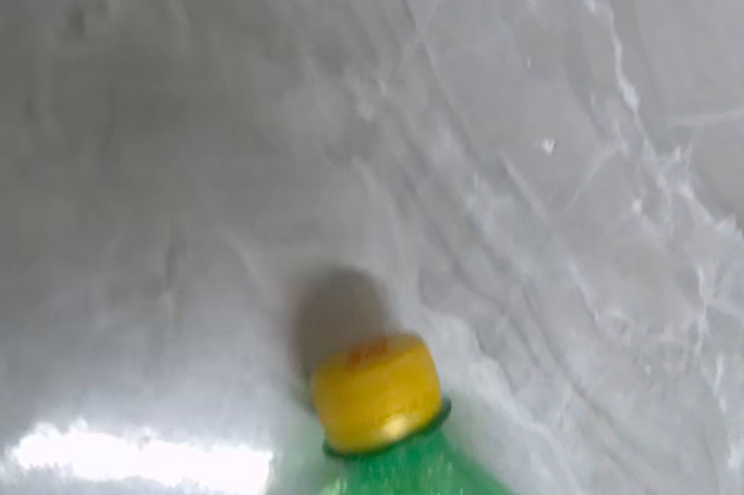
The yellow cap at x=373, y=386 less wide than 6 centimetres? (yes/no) Yes.
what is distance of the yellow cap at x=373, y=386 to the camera ~15.5 centimetres.
